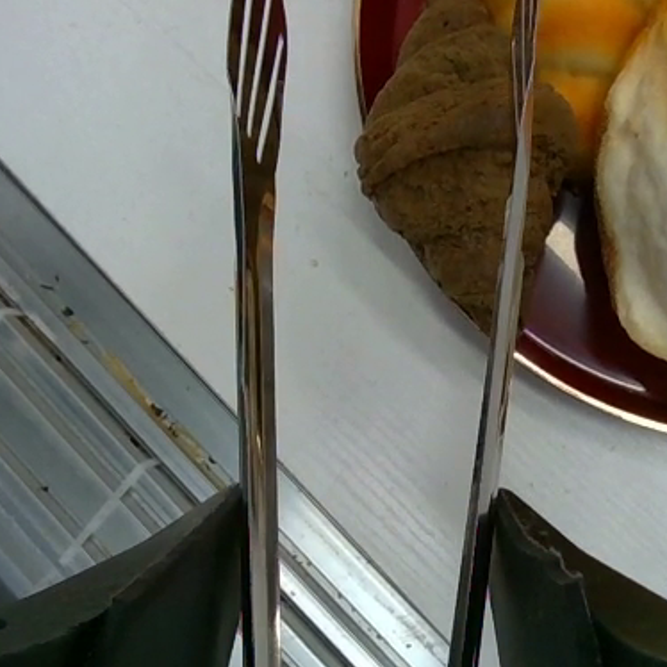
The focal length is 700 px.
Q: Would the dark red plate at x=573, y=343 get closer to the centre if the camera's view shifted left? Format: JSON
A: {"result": "no"}
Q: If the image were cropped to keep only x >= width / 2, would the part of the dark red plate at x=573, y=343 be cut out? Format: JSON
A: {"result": "no"}
